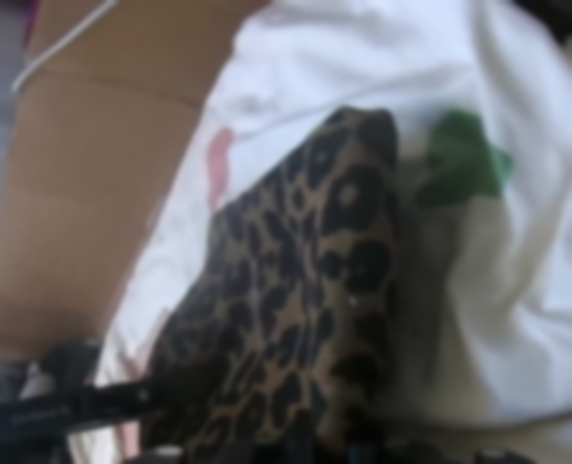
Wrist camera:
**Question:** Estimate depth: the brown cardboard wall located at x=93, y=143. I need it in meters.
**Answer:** 0.493 m

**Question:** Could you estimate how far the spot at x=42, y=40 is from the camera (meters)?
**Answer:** 0.364 m

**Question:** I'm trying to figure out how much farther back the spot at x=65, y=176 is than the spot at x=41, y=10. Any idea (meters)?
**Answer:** 0.186 m

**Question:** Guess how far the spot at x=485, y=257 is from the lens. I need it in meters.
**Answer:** 0.133 m

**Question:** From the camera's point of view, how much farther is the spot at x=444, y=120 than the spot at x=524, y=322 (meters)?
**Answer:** 0.050 m

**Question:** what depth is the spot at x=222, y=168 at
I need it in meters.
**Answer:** 0.355 m

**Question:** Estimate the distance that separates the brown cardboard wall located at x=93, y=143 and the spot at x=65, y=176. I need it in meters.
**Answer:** 0.069 m

